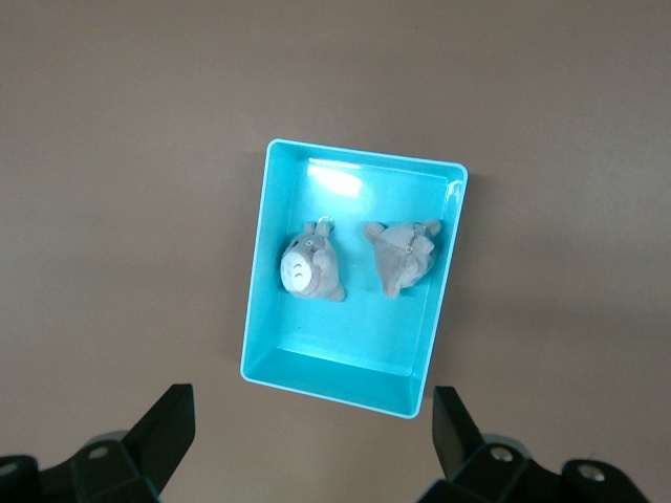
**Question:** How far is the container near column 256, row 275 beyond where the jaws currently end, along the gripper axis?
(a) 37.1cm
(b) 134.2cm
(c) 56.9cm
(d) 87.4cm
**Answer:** (a)

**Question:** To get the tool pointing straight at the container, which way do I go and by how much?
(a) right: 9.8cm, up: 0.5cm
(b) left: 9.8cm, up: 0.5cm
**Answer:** (b)

